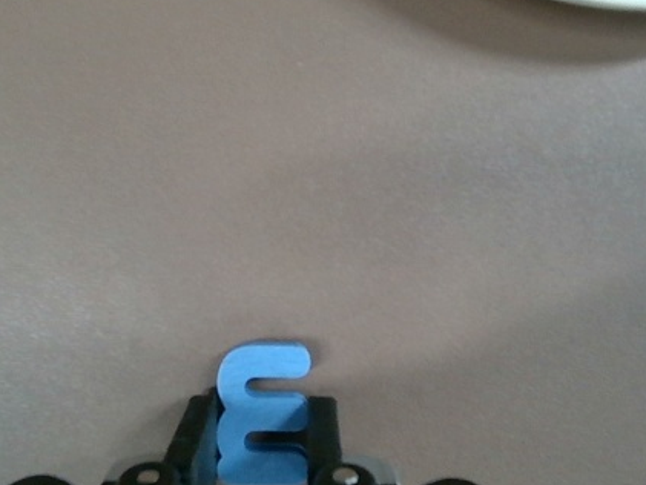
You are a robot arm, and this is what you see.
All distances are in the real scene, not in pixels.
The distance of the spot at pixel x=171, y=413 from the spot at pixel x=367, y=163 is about 3 inches.
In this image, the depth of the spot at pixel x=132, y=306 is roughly 6 inches.
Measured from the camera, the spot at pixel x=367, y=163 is 7 inches away.
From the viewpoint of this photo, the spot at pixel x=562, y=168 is 7 inches away.
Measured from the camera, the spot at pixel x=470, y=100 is 7 inches away.
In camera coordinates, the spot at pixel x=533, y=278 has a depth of 7 inches.
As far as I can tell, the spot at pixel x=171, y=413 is 6 inches from the camera.
